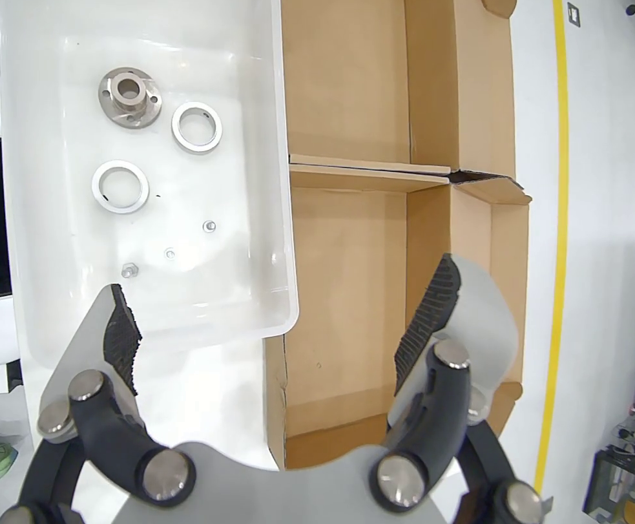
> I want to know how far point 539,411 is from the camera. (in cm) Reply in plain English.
That's 184 centimeters.
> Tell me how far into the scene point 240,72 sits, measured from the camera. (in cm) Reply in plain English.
That's 33 centimeters.
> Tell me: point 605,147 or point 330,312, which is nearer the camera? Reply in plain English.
Point 330,312, it seems.
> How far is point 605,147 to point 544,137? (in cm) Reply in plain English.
It's about 63 centimeters.
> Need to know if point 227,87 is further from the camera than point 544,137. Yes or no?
no
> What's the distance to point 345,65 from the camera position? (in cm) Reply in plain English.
Point 345,65 sits about 38 centimeters away.
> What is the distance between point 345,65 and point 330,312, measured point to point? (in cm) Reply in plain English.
It's about 31 centimeters.
